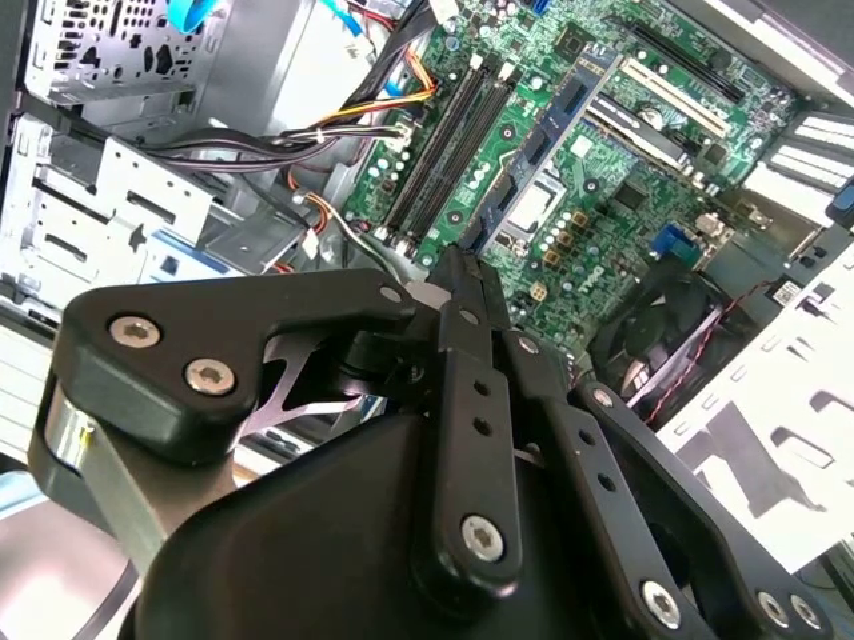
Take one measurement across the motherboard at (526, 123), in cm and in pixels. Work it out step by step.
True span ≈ 24.4 cm
Edges: (423, 55), (703, 241)
Span in pixels = sqrt((703 - 423)^2 + (241 - 55)^2) = 336 px
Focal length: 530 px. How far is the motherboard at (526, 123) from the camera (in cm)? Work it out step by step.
Depth = focal length * true span / span in pixels = 530 * 24.4 / 336 = 38.5 cm
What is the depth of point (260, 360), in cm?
8.1
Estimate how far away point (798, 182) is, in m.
0.33
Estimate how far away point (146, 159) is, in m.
0.28
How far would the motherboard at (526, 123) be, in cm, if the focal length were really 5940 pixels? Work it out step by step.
Depth = focal length * true span / span in pixels = 5940 * 24.4 / 336 = 431.4 cm
